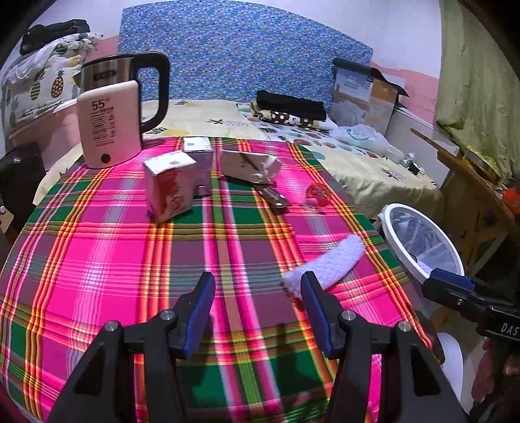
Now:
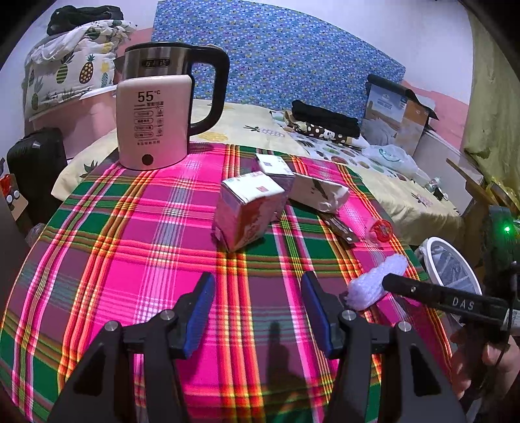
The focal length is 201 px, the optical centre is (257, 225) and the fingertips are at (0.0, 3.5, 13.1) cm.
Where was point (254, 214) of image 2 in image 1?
[173, 186]
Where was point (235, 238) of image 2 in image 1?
[159, 208]
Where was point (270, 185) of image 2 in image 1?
[184, 159]
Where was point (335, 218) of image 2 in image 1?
[268, 188]
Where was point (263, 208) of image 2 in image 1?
[179, 180]
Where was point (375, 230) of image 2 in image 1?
[314, 196]
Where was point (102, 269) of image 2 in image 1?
[64, 246]
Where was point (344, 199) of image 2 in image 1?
[274, 168]
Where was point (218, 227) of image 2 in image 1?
[149, 202]
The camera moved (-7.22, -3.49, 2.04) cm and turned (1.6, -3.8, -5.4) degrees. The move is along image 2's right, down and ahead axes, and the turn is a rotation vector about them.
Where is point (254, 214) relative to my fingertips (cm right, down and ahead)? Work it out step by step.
In image 1: (173, 186)
Lens distortion: too large to triangulate
Estimated depth ≈ 18.7 cm
Right of the camera = (x − centre x) × depth / focal length = (254 − 257) × 18.7 / 201 = -0.3 cm
Down from the camera = (y − centre y) × depth / focal length = (214 − 225) × 18.7 / 201 = -1.0 cm
Offset = (right, down, depth) − fingertips = (-0.3, -1.0, 18.7) − (0.0, 3.5, 13.1) = (-0.3, -4.5, 5.6) cm
Between the fingers? no
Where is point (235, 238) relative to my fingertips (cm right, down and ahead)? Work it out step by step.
In image 1: (159, 208)
Lens distortion: too large to triangulate
Estimated depth ≈ 19.2 cm
Right of the camera = (x − centre x) × depth / focal length = (235 − 257) × 19.2 / 201 = -2.1 cm
Down from the camera = (y − centre y) × depth / focal length = (238 − 225) × 19.2 / 201 = 1.2 cm
Offset = (right, down, depth) − fingertips = (-2.1, 1.2, 19.2) − (0.0, 3.5, 13.1) = (-2.1, -2.3, 6.1) cm
Between the fingers? no
